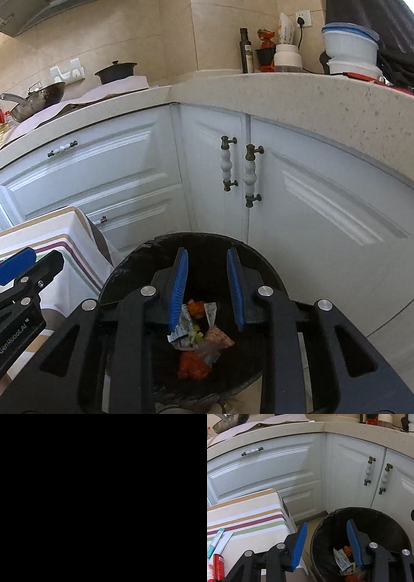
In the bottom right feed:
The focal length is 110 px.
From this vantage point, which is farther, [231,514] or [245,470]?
[245,470]

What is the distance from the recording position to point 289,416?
1.847 ft

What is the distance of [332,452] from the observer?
59.4cm

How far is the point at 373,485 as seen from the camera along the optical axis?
38.7cm

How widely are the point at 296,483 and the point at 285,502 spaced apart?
0.148 meters

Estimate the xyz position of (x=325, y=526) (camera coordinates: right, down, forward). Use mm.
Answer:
(40, 79, 308)

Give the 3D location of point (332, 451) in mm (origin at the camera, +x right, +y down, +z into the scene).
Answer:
(119, -261, 587)

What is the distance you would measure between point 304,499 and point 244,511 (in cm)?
56.6

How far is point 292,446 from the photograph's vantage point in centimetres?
56.4

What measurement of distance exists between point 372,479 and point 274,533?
1.252ft

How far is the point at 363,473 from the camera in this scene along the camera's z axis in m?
0.427

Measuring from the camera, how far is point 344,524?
1.141 ft

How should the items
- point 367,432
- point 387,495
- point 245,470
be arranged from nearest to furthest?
point 367,432 < point 387,495 < point 245,470

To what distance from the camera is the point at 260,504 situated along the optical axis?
278 millimetres

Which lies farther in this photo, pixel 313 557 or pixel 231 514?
pixel 231 514

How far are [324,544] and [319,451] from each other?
0.528 meters

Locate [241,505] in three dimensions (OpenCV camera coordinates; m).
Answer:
(-0.198, 0.021, 0.279)

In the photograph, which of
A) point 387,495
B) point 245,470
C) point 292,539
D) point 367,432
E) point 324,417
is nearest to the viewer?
point 292,539

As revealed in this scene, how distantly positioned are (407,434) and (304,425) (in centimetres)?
48.0

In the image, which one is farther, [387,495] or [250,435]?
[250,435]

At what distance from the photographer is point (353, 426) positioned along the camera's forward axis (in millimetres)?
353

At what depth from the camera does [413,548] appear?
247mm

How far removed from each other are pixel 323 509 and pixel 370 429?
2.430 ft
